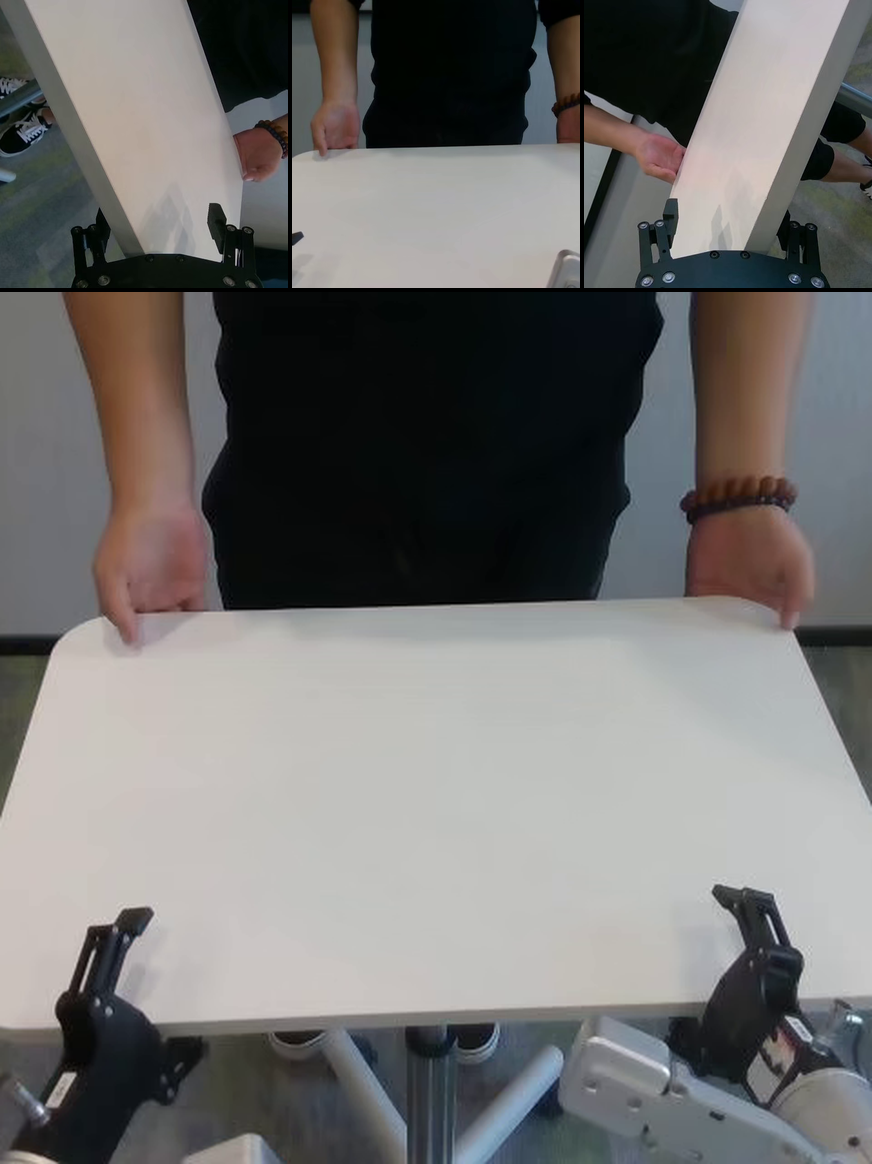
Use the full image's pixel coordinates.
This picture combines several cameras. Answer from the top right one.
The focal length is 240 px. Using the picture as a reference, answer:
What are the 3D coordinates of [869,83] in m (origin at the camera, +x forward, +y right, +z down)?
(1.113, 0.638, -0.276)

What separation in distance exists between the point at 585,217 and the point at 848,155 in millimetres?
1407

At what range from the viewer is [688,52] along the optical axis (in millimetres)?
504

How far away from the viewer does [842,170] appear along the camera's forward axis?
0.778 metres

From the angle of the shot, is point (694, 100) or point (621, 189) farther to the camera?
point (621, 189)

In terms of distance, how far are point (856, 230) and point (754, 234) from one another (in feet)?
3.110

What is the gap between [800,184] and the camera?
129.9cm

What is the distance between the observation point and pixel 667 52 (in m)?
0.492

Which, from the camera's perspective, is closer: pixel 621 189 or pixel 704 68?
pixel 704 68

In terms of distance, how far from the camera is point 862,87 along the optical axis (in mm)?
1139

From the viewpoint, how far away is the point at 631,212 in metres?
1.342

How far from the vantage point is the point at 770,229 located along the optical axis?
0.436 ft

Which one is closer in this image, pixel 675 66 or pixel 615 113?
pixel 675 66

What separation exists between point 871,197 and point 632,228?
1.229 meters

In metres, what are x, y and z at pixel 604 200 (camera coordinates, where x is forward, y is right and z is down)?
(1.285, -0.707, 0.324)

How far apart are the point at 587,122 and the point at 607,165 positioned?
2.875 ft

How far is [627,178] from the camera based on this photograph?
130.3 centimetres
